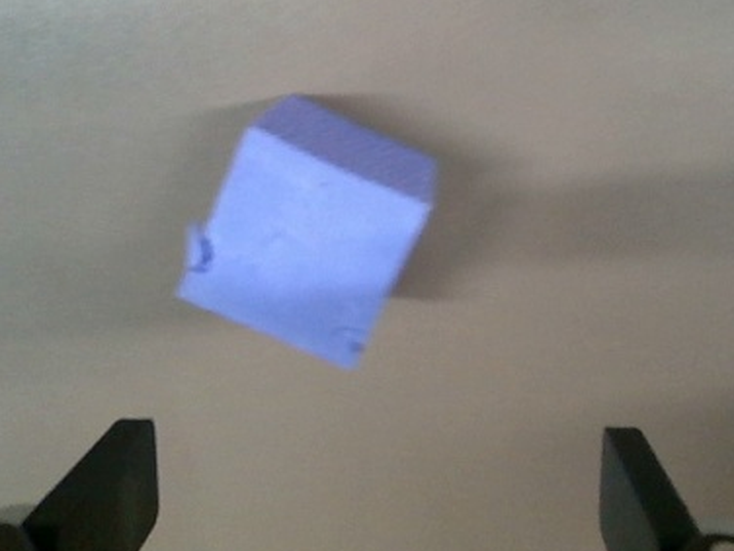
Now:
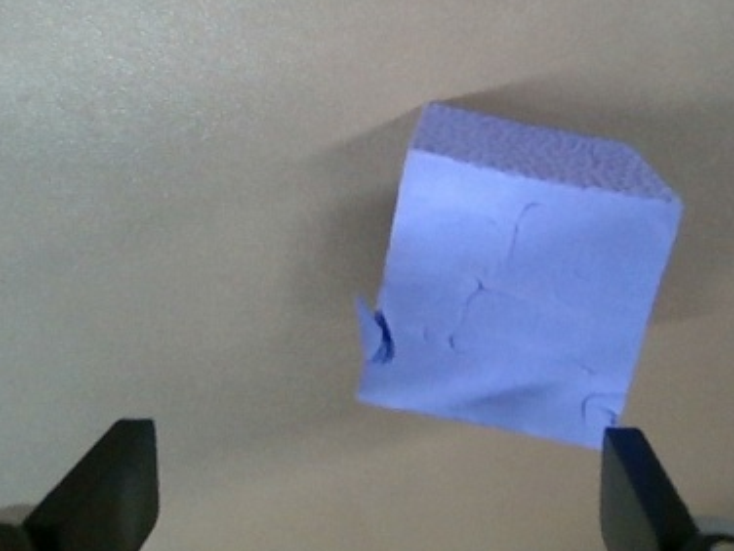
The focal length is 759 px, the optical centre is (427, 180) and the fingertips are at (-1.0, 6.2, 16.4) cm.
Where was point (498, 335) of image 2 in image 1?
[287, 270]
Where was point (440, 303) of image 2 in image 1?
[251, 239]
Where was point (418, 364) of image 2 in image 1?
[227, 279]
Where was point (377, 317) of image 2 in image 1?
[203, 239]
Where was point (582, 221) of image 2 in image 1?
[358, 203]
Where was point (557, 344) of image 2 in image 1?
[327, 285]
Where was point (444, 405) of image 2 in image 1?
[240, 312]
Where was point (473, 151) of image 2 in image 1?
[299, 136]
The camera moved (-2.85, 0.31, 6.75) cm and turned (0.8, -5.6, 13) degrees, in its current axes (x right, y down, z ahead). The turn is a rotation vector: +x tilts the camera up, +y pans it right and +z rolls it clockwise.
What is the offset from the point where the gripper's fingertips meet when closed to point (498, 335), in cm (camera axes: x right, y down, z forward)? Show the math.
Same point in image 1: (287, 270)
Lens distortion: small
With the camera's turn undone = (287, 270) rotated by (-0.8, 5.6, -13) degrees = (386, 300)
Parallax in x = 386 - 498 = -112 px
Pixels from centre = 386 - 427 = -41 px
Depth = (focal length * move right - pixels from centre * move ahead) / parallax = (759 * (-2.85) - (-41) * 6.75) / (-112) = (-2163.15 - (-276.75)) / (-112) = -1886.4 / (-112) = 16.8 cm
Right of the camera = (x - centre x) * depth / focal length = (498 - 427) * 16.8 / 759 = 1.6 cm
Down from the camera = (y - centre y) * depth / focal length = (335 - 180) * 16.8 / 759 = 3.4 cm
From the fingertips = (right, down, depth) - fingertips = (1.6, 3.4, 16.8) - (-1.0, 6.2, 16.4) = (2.6, -2.8, 0.4) cm
If I closed now, would that point be between the fingertips? no
